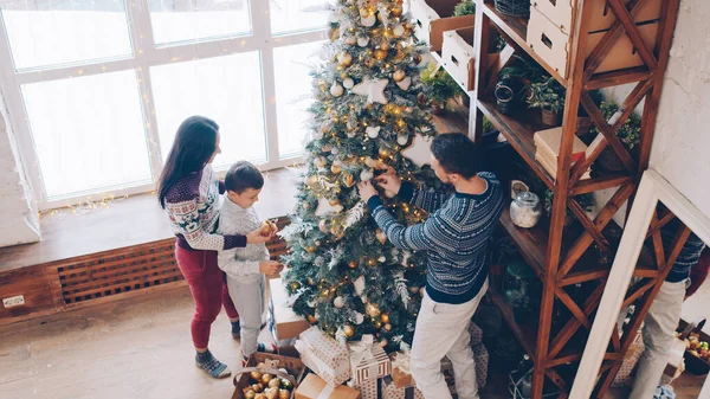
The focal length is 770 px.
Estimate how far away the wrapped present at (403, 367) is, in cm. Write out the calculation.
Edge pixels: (397, 351), (405, 387)
Physical span ≈ 17.5 cm
Apparent span = sqrt((405 - 397)^2 + (387 - 351)^2) = 37 px
Distance from the camera = focal length * physical span / apparent span = 770 * 17.5 / 37 = 364.2 cm
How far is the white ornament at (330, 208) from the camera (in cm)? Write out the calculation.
Edge pixels: (316, 207), (342, 207)
Physical span ≈ 12.1 cm
Apparent span = 342 - 316 = 26 px
Distance from the camera = focal length * physical span / apparent span = 770 * 12.1 / 26 = 358.3 cm
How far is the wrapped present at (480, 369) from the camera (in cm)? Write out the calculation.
Edge pixels: (479, 344), (484, 387)
Physical span ≈ 21.3 cm
Apparent span = sqrt((484 - 479)^2 + (387 - 344)^2) = 43 px
Distance from the camera = focal length * physical span / apparent span = 770 * 21.3 / 43 = 381.4 cm
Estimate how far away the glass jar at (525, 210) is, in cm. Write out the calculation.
Edge pixels: (525, 191), (525, 228)
Physical span ≈ 16.4 cm
Apparent span = 228 - 191 = 37 px
Distance from the camera = focal length * physical span / apparent span = 770 * 16.4 / 37 = 341.3 cm
